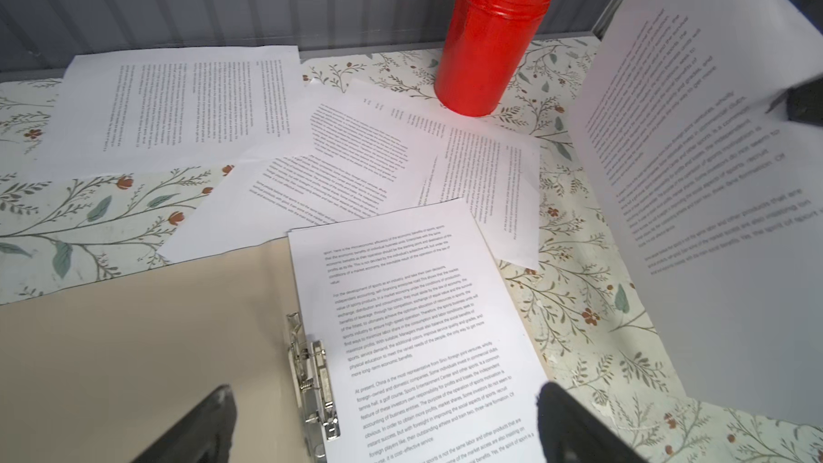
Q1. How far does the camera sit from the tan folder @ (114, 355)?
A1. 10.2 inches

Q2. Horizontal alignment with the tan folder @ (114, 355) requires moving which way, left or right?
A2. left

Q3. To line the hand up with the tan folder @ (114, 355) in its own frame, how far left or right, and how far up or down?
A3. 9.0 inches left, 4.7 inches down

